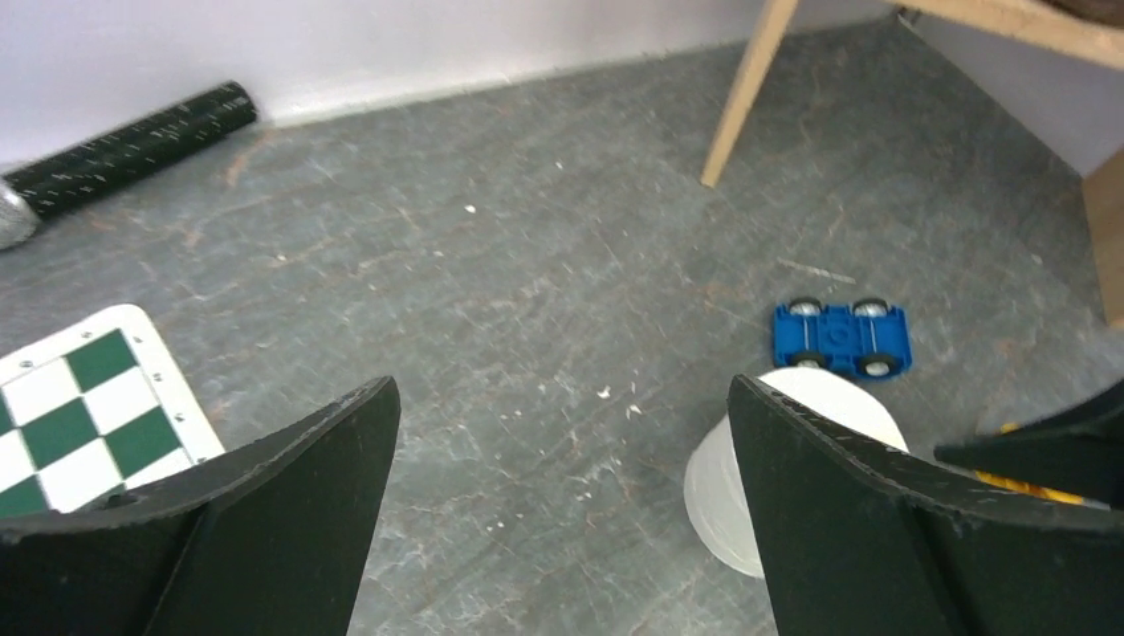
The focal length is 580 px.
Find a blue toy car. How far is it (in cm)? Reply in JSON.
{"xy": [841, 338], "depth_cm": 44.0}
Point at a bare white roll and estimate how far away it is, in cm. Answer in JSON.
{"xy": [813, 387], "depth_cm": 32.8}
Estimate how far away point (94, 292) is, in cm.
42.3
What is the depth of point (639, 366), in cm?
43.9
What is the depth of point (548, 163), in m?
0.540
